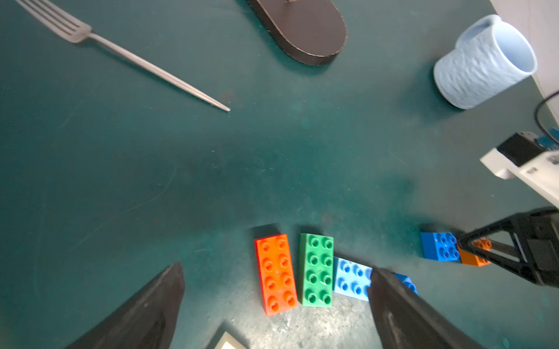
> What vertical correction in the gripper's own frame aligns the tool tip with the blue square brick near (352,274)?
down: 98 mm
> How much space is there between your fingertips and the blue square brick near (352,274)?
148 mm
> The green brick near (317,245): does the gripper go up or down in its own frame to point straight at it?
down
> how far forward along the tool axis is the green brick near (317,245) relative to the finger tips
85 mm
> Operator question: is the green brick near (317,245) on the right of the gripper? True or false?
true
